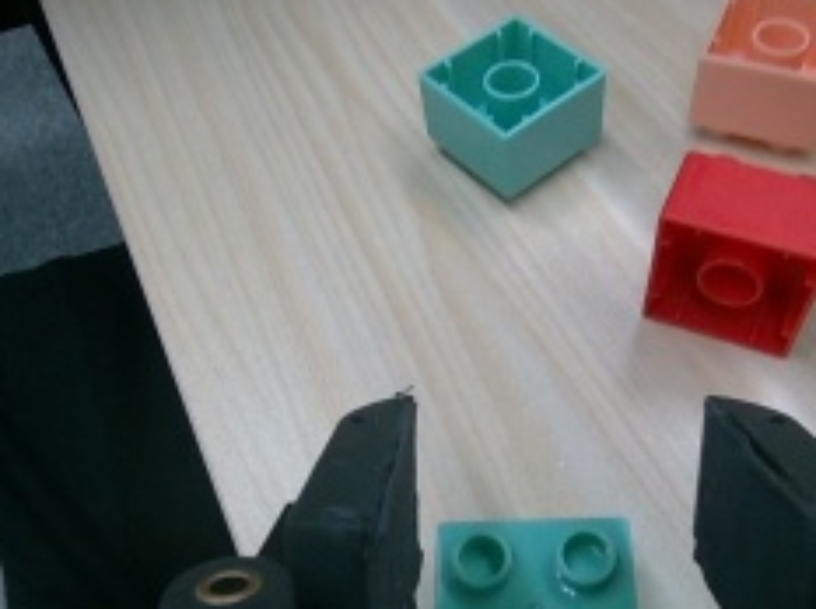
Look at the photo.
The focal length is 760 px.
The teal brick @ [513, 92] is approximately 0.038 m in width.
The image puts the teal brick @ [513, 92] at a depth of 0.184 m.
